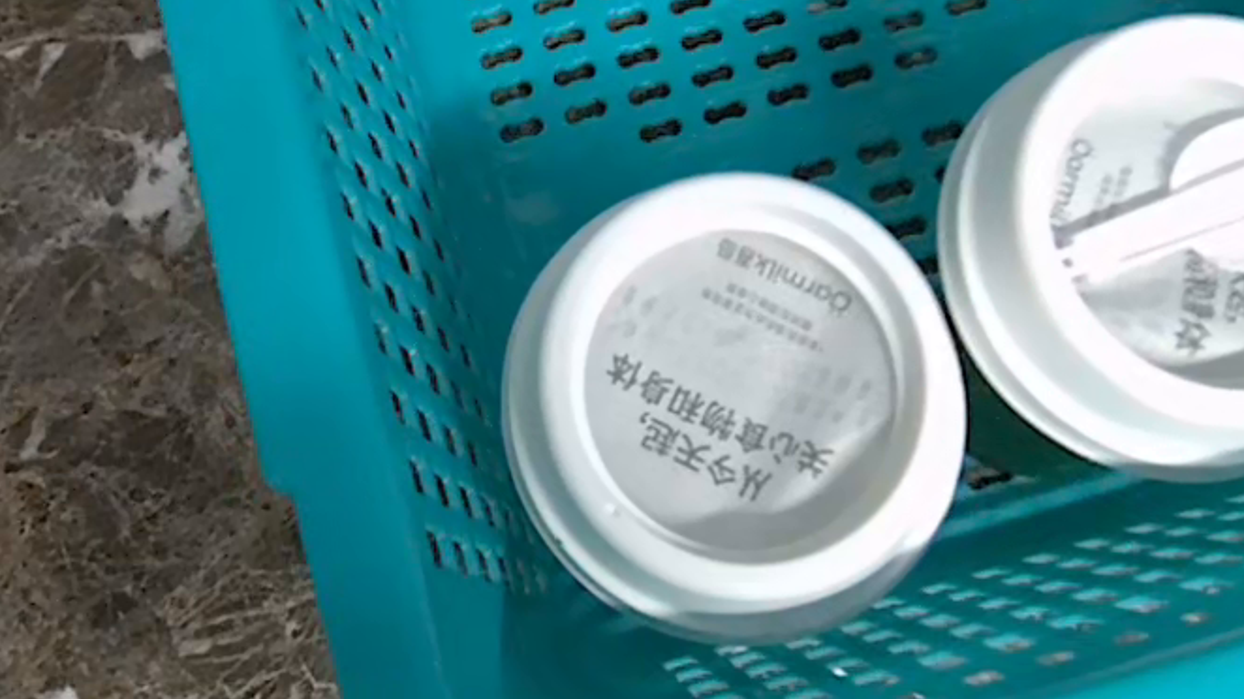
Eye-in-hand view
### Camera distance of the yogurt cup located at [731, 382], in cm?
Approximately 20.4 centimetres

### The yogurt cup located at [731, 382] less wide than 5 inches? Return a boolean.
True

